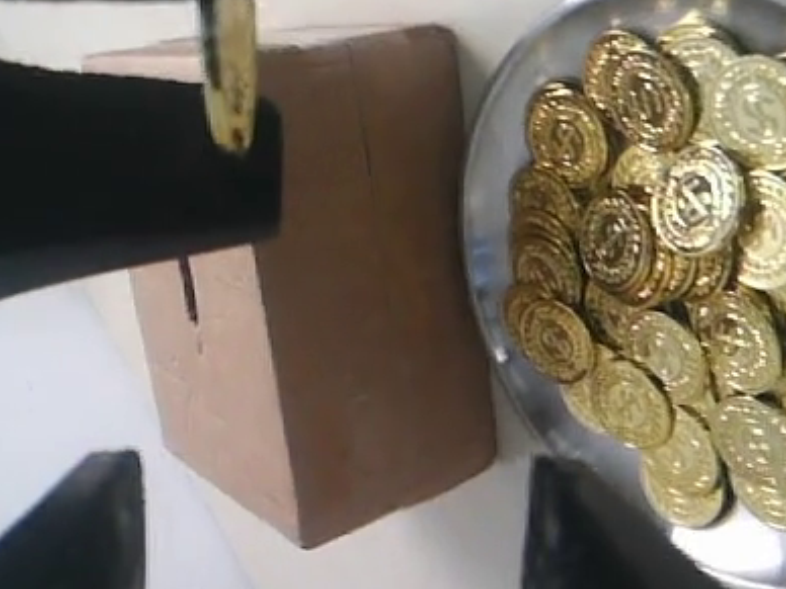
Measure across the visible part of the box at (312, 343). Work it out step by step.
Actual size: about 19.4 cm
Endpoints: (281, 40), (332, 537)
Apparent size = sqrt((332 - 281)^2 + (537 - 40)^2) = 500 px
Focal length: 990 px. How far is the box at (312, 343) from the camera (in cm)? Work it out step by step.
Depth = focal length * actual size / apparent size = 990 * 19.4 / 500 = 38.4 cm
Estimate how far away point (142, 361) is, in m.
0.82
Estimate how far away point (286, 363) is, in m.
0.37
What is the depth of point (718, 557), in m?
0.34
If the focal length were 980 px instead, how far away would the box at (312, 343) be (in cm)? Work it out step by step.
Depth = focal length * actual size / apparent size = 980 * 19.4 / 500 = 38.0 cm
